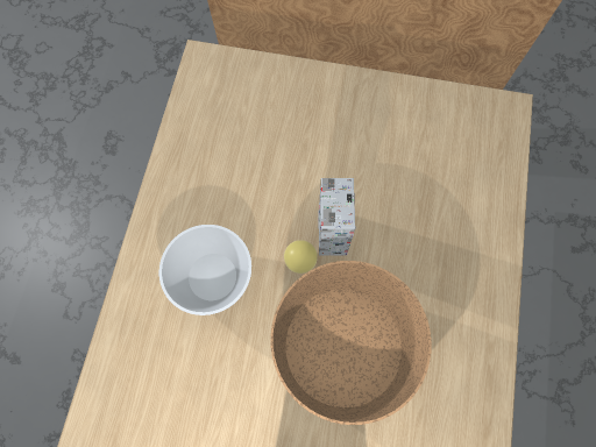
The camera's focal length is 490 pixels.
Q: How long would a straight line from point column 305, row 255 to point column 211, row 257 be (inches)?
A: 6.8
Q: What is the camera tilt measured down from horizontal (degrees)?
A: 72
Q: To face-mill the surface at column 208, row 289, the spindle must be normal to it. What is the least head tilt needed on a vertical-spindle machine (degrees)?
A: 0
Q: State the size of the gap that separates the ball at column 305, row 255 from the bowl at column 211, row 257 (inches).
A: 2.4
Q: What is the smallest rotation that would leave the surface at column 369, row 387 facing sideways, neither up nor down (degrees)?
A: 90
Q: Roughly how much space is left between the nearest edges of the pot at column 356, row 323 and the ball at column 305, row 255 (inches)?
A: 1.2
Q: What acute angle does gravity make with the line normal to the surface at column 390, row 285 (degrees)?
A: 87
